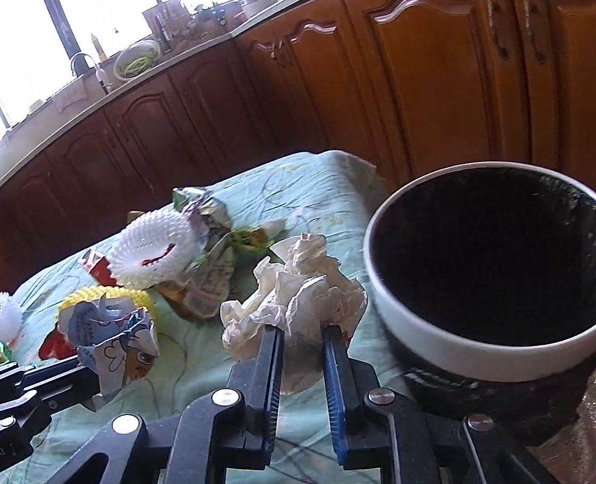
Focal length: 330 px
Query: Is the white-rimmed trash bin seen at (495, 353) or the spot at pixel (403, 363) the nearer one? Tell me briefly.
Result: The white-rimmed trash bin seen at (495, 353) is closer.
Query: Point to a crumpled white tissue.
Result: (292, 294)
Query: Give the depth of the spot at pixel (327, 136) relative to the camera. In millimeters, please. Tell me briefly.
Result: I'd estimate 1215 mm.
